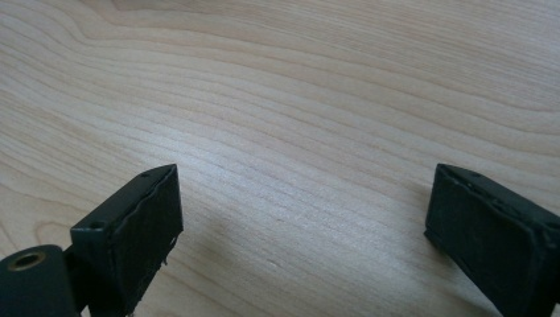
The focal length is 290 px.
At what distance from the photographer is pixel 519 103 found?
0.11 metres

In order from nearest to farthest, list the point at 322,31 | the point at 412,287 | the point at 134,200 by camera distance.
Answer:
the point at 134,200, the point at 412,287, the point at 322,31

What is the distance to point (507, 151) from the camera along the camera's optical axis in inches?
4.07

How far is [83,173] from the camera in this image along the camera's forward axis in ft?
0.41

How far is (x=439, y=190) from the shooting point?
0.08 metres

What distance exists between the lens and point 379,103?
11.8cm

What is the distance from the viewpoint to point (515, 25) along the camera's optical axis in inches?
4.99

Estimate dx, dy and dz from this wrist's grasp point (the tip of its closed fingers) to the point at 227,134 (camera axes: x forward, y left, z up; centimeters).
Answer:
(1.0, 3.1, 1.7)

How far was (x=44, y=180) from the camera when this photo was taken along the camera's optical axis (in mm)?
125

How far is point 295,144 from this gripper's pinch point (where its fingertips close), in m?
0.01

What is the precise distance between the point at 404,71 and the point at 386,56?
11 millimetres

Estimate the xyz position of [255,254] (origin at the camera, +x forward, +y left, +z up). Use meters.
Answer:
(0.102, 0.008, -0.034)

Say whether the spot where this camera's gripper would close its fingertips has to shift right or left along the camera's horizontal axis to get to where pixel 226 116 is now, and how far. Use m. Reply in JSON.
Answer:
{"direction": "left", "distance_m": 0.032}

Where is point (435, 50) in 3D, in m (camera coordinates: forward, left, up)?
(0.124, -0.068, 0.047)

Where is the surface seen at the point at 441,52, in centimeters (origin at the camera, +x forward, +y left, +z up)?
(12.4, -7.0, 4.6)

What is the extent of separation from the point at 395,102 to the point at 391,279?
0.07m

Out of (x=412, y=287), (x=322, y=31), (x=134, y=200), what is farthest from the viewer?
(x=322, y=31)

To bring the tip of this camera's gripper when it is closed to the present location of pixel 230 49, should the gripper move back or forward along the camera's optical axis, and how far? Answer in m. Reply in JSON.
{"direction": "forward", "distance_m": 0.030}

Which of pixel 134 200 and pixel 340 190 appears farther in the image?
pixel 340 190

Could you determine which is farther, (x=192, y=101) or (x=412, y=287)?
(x=192, y=101)

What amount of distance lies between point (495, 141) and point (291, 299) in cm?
9.3

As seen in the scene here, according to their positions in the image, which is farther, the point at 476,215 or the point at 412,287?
the point at 412,287

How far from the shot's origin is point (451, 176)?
0.255 ft

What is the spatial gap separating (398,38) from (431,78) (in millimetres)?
25

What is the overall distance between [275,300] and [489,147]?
95 millimetres

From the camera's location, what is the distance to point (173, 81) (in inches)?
5.44

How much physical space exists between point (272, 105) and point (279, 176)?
0.108 feet
